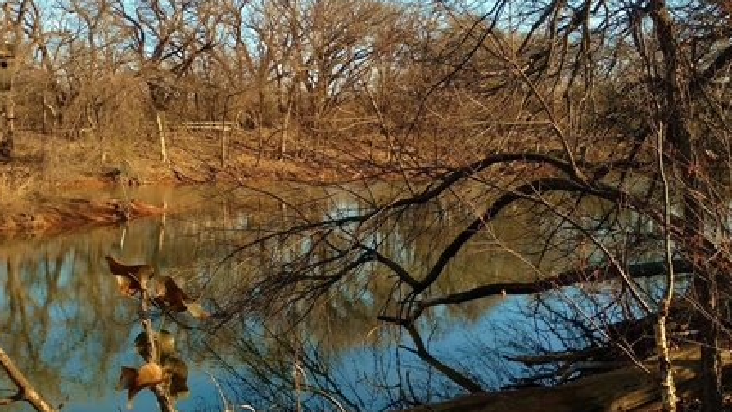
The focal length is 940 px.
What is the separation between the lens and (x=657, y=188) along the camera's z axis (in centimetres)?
554

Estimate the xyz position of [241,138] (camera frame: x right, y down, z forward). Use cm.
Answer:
(-115, -62, 857)

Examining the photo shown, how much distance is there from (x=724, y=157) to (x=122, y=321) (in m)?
11.4

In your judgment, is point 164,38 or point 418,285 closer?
point 418,285

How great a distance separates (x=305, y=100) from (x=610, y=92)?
2.88 meters

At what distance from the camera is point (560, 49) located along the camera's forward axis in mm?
8225

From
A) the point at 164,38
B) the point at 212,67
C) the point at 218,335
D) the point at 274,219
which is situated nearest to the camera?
the point at 274,219

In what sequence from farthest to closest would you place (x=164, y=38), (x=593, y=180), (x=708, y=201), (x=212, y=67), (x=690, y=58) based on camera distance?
1. (x=164, y=38)
2. (x=212, y=67)
3. (x=593, y=180)
4. (x=690, y=58)
5. (x=708, y=201)

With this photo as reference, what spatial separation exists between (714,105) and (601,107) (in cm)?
423

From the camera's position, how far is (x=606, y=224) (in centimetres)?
704

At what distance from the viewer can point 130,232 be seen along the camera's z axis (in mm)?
24784

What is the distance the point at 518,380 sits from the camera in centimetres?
946

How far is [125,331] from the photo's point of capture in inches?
541

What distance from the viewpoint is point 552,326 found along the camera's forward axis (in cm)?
1061

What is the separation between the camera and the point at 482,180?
7.60m

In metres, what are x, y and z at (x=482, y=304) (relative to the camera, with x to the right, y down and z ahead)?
(1.62, 1.38, 13.11)

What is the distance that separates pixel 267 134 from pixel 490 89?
2.09 metres

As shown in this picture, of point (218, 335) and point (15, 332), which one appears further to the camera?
point (15, 332)

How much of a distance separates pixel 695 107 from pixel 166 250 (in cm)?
1611

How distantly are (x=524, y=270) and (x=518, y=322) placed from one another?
26.8 inches

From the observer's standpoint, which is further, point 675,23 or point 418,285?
point 418,285

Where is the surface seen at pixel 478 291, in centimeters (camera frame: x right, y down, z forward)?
(112, 86, 939)

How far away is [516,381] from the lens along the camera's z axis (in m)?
9.43
